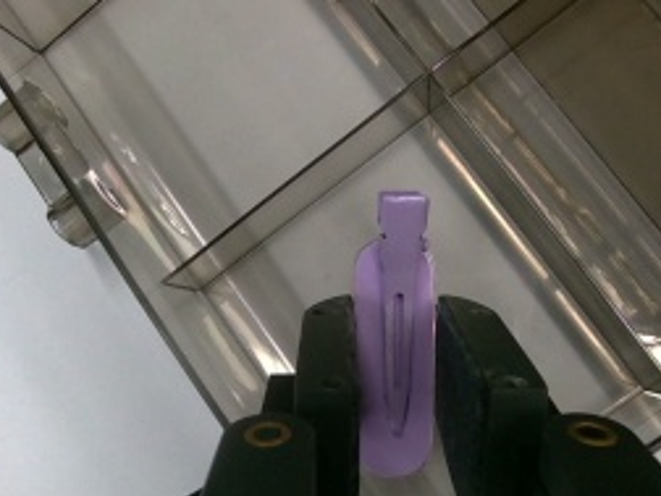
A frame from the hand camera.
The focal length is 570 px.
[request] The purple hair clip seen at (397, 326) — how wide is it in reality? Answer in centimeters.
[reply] 1.2 centimeters
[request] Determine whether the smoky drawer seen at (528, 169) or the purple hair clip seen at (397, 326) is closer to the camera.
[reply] The purple hair clip
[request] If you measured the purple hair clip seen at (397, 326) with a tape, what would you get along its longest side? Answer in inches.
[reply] 1.8 inches
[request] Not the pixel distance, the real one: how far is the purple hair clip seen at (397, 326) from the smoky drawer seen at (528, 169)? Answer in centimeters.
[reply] 5.3 centimeters
